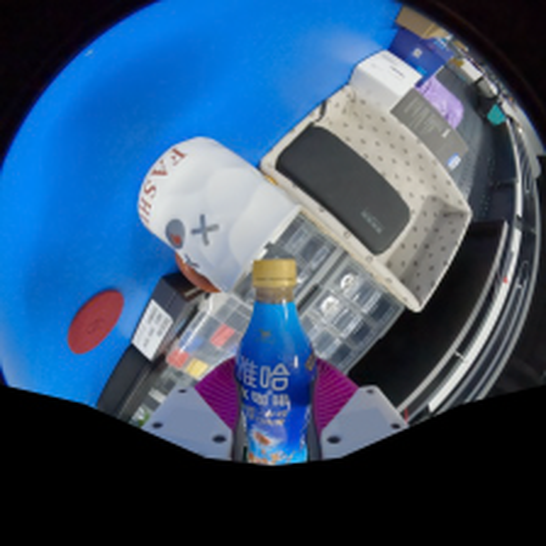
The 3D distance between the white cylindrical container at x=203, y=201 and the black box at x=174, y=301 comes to 192 millimetres.
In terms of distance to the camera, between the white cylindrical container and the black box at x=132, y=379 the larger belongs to the black box.
